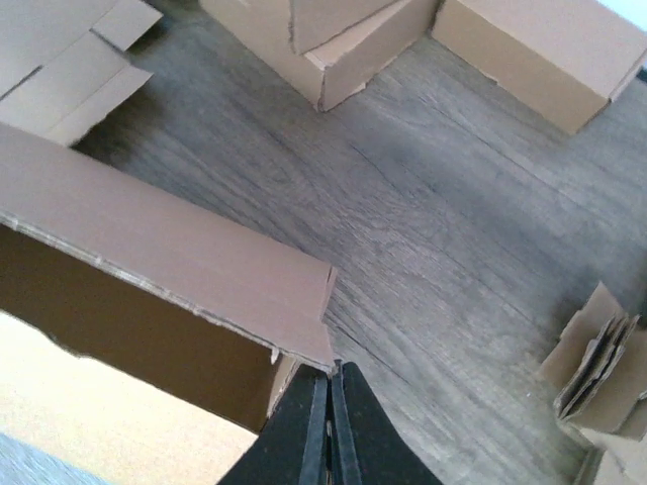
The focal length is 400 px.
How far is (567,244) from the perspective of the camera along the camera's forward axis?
1.185ft

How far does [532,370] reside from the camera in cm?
33.0

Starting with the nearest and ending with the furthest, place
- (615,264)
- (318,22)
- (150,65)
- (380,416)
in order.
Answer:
(380,416)
(318,22)
(615,264)
(150,65)

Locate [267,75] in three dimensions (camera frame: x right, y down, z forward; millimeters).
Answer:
(-55, -170, 400)

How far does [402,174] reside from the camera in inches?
14.79

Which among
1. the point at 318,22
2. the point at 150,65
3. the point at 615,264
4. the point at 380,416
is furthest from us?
the point at 150,65

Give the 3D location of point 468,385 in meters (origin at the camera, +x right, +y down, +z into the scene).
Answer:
(0.122, 0.119, 0.326)

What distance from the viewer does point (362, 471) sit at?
0.054 metres

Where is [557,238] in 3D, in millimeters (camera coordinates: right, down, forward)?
(218, -3, 362)

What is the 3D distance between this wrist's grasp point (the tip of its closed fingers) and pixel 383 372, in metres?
0.249

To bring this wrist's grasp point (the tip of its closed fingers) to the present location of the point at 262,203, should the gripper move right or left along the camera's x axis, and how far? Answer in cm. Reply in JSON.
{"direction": "left", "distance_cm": 5.6}

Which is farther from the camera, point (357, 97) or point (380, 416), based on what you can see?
point (357, 97)

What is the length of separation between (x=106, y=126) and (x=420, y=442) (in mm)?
402

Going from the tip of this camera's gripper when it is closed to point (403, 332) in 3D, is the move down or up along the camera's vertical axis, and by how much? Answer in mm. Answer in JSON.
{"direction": "down", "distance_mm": 43}

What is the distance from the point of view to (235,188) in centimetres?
36.7

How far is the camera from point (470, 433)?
31.6 cm

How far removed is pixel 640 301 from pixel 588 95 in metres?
0.191

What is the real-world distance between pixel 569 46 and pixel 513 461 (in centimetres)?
36.5

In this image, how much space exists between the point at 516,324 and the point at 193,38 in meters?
0.421

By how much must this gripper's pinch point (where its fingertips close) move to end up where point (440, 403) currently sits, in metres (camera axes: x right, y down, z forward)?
(0.096, 0.098, 0.227)

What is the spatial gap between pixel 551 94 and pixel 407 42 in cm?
15.0

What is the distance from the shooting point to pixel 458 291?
1.139 feet

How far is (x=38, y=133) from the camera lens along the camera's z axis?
37.1 centimetres

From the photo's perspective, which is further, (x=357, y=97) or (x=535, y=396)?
(x=357, y=97)

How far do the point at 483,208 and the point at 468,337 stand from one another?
0.121m

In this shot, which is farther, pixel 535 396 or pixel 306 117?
pixel 306 117

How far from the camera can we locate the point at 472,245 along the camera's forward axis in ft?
1.177
